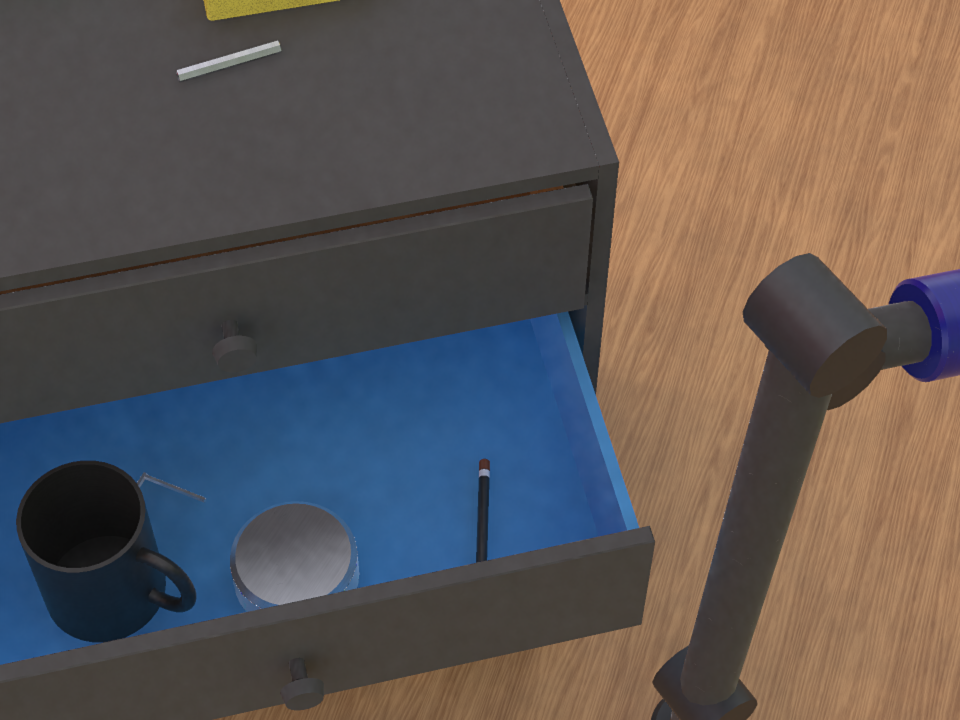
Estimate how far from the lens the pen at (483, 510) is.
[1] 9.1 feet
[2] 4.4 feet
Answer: [2]
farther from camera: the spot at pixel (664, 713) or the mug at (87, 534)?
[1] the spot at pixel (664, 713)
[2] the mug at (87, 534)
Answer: [1]
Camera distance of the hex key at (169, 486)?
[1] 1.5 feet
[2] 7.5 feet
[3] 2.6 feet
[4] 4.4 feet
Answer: [4]
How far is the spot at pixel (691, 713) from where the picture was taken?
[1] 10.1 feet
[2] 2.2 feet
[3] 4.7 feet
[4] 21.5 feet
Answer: [3]
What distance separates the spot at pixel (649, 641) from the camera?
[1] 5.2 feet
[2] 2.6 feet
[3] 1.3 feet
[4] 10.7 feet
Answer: [1]
